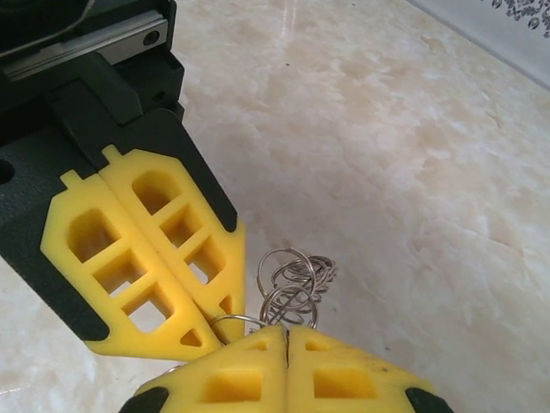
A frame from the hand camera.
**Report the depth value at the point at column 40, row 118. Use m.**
roughly 0.096 m

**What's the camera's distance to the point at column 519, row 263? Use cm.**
roughly 32.9 cm

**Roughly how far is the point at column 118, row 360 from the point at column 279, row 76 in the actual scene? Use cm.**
roughly 34.1 cm

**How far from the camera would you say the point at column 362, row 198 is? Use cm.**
roughly 35.7 cm

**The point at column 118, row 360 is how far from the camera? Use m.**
roughly 0.261 m

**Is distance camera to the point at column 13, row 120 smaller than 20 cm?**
yes

